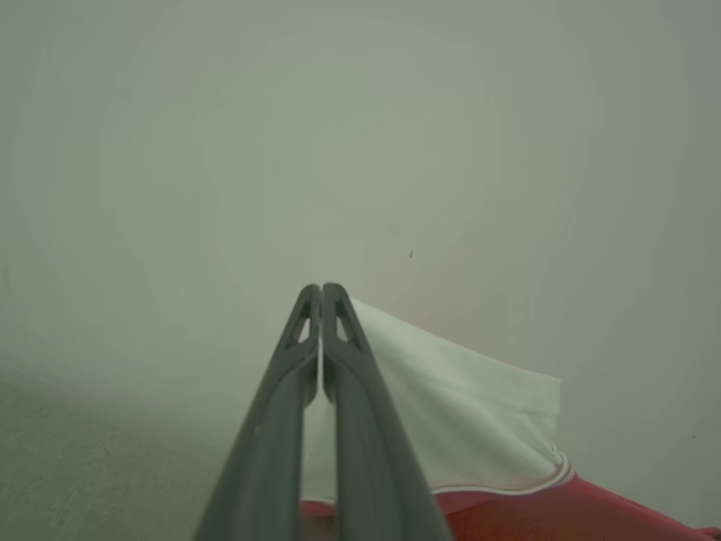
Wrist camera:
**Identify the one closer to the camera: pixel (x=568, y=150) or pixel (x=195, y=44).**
pixel (x=195, y=44)

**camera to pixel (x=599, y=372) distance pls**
54.4 centimetres

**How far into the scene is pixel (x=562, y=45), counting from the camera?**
45.2 centimetres

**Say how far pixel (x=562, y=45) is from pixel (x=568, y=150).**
11.9 centimetres

